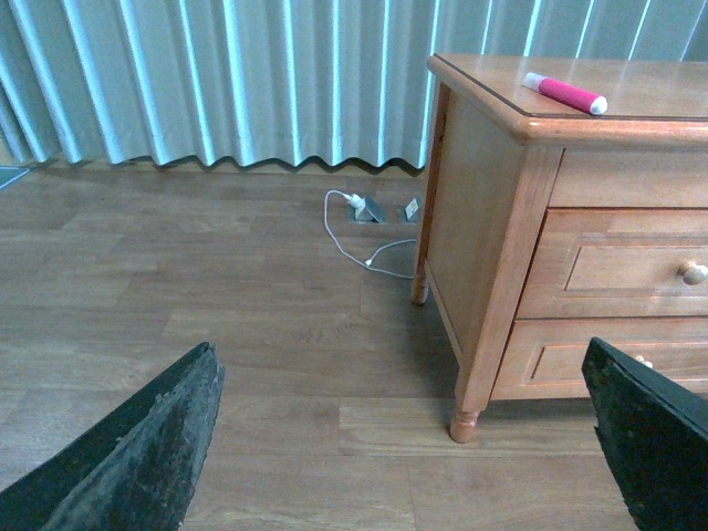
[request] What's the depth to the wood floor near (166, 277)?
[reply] 105.3 cm
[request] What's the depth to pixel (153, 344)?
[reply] 86.3 cm
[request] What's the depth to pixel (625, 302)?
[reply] 53.4 cm
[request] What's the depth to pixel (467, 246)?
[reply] 60.8 cm
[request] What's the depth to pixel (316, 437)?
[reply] 70.0 cm
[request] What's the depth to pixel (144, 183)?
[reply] 151.2 cm
